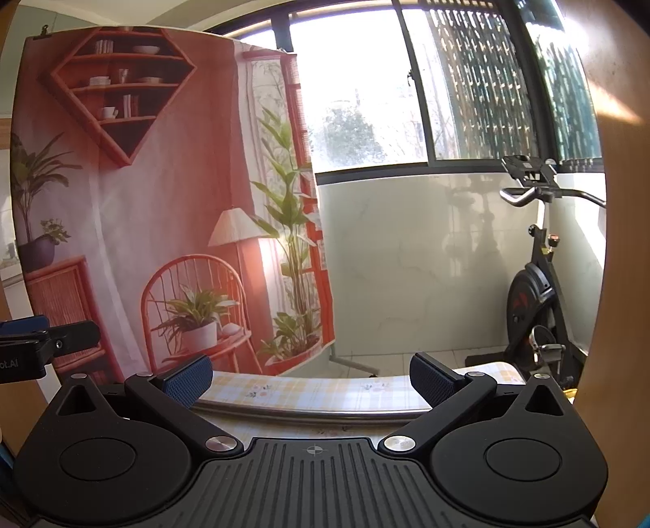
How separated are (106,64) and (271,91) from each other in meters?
0.714

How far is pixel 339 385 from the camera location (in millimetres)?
682

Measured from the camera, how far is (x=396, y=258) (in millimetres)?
1509

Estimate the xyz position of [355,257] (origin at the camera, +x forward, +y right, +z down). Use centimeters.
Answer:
(154.9, 21.7, -13.7)

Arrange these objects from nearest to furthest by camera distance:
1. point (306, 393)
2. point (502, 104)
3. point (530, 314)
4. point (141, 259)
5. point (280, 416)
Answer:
point (280, 416) → point (306, 393) → point (141, 259) → point (530, 314) → point (502, 104)

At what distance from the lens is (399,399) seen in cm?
59.1

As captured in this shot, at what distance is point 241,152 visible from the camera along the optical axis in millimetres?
1042

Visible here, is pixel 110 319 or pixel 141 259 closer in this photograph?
pixel 110 319

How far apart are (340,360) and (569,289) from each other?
1.220 m

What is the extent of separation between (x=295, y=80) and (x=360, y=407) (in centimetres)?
136.2

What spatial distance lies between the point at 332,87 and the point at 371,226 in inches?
32.03

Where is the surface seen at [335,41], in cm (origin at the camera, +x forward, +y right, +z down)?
(132.9, 12.9, -139.4)

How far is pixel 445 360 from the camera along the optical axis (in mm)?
1503

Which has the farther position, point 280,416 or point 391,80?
point 391,80

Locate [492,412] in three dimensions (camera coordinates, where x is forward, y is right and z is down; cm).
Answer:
(7.5, 5.5, 3.9)

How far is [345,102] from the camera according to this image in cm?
143.0

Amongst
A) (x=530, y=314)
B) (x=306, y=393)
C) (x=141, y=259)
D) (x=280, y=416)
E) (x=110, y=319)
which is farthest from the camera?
(x=530, y=314)

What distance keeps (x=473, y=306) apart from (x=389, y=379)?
1070 millimetres

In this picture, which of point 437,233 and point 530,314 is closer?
point 530,314

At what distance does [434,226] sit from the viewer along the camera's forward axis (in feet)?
4.679

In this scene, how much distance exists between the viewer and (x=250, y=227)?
1.110 meters

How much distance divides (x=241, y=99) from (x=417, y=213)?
97.6 centimetres

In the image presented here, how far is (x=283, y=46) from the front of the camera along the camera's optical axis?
4.520ft
